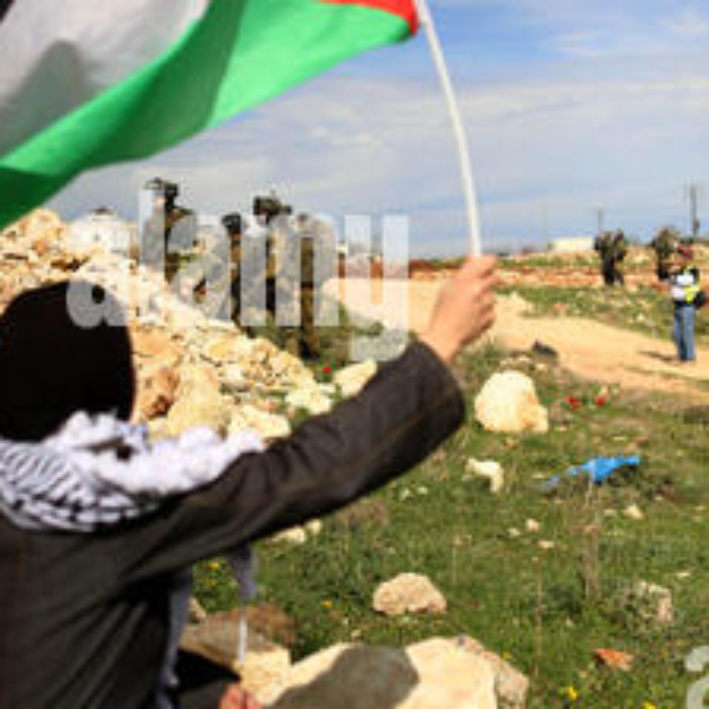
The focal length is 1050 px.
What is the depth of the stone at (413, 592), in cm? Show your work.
Edge pixels: (371, 602), (445, 598)
Real span ≈ 36.3 cm
Span in pixels = √((445 - 371)² + (602 - 598)²) = 74 px
Depth = focal length × real span / span in pixels = 1050 × 36.3 / 74 = 515.1 cm
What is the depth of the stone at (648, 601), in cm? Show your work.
Edge pixels: (623, 604), (673, 604)
Real span ≈ 24.9 cm
Span in pixels = 673 - 623 = 50 px
Depth = focal length × real span / span in pixels = 1050 × 24.9 / 50 = 522.9 cm
